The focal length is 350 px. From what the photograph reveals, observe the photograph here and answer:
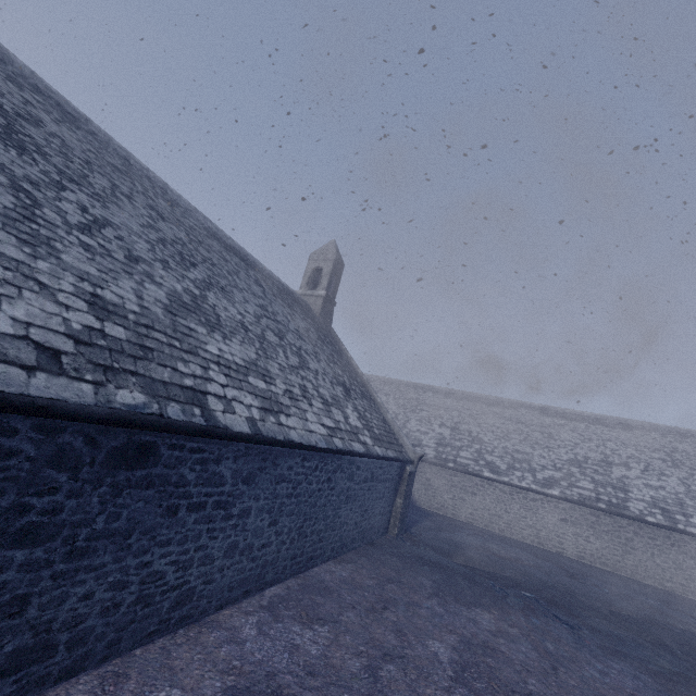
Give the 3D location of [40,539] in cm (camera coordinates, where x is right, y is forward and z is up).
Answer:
(-301, 341, -188)

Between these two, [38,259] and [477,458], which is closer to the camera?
[38,259]

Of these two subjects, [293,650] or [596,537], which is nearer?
[293,650]

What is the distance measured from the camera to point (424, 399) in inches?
1149

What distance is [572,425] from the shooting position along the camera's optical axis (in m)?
24.7

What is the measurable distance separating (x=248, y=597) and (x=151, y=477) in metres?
3.61

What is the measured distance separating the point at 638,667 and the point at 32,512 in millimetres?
11825

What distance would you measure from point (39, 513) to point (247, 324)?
18.8 ft

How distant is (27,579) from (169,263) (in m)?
5.50

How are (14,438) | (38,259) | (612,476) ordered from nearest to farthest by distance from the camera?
(14,438), (38,259), (612,476)

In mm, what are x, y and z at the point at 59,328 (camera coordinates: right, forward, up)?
(-3160, 3809, 208)

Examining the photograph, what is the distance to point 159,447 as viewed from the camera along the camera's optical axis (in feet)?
14.5

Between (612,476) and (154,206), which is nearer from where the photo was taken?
(154,206)

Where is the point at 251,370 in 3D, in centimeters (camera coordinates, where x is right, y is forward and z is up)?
(-199, 721, -46)

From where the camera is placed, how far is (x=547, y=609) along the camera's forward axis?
9820 mm

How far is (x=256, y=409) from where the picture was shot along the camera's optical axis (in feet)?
20.7

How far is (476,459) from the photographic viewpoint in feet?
73.4

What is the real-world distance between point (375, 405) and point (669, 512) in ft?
53.9

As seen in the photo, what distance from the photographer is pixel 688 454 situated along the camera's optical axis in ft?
69.7

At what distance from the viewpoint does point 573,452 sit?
2222 centimetres

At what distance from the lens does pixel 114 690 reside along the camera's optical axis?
3820 millimetres

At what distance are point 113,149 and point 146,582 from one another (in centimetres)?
1010

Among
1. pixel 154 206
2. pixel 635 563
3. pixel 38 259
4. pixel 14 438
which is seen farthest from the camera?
pixel 635 563
